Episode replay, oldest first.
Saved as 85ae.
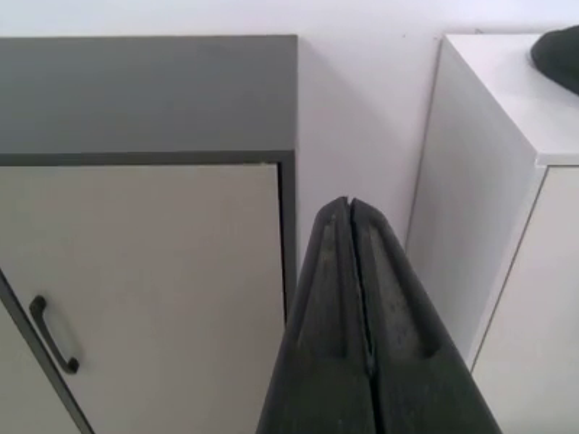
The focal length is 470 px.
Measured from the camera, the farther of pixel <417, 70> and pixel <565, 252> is pixel <417, 70>.
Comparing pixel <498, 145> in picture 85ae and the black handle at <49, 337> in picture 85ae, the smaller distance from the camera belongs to pixel <498, 145> in picture 85ae.
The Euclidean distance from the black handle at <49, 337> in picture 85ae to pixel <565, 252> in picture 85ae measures 45.9 centimetres.
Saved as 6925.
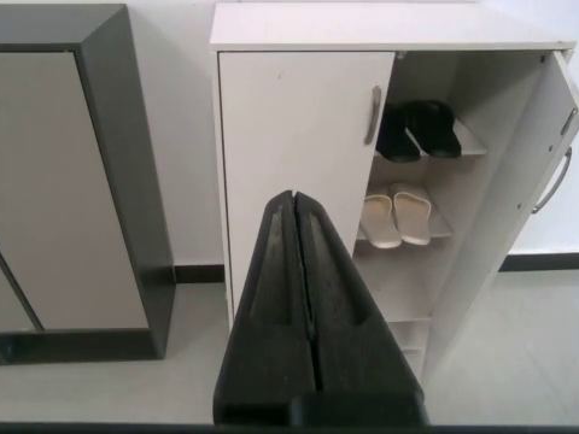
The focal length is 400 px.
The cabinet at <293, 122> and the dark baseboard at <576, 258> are 118.5 centimetres apart.
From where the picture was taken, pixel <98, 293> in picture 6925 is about 80.9 centimetres away.
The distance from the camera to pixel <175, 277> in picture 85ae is 40.8 centimetres.
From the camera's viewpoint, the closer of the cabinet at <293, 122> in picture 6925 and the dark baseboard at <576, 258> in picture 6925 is the cabinet.
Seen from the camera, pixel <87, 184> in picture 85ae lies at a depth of 35.5 centimetres.
